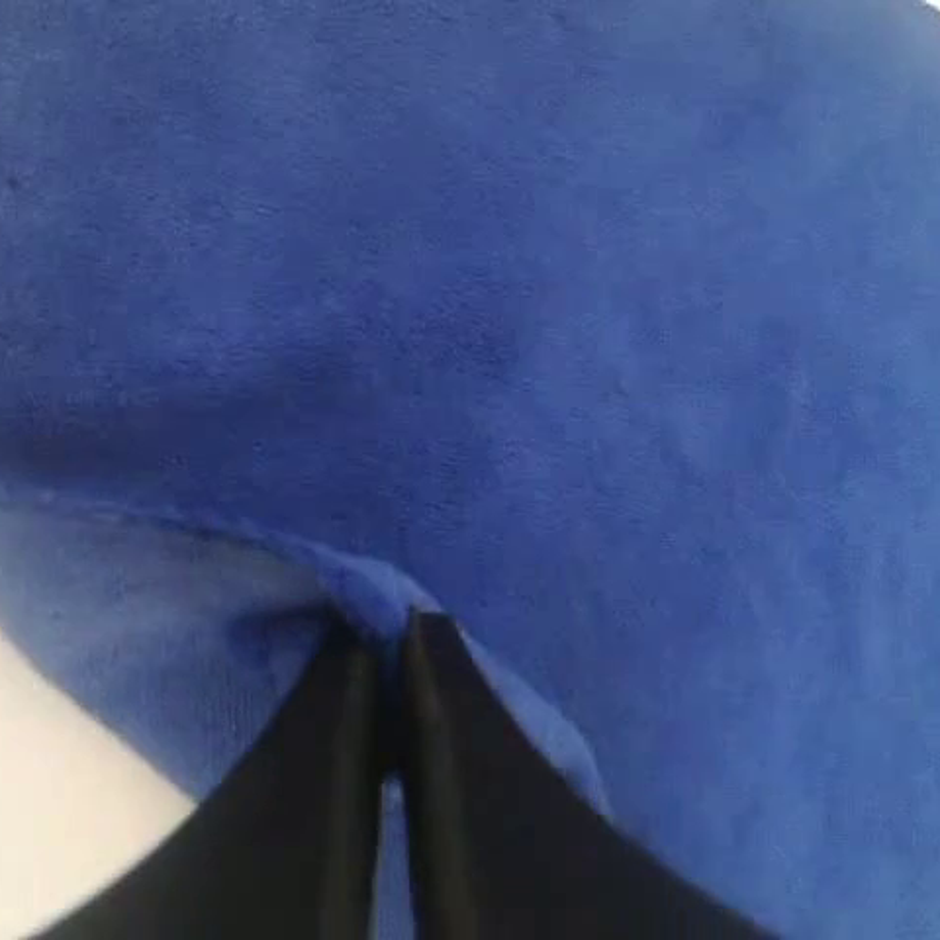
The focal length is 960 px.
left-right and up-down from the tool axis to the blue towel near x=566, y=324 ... right: 37 millimeters, then up: 24 millimeters
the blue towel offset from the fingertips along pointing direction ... 86 millimeters
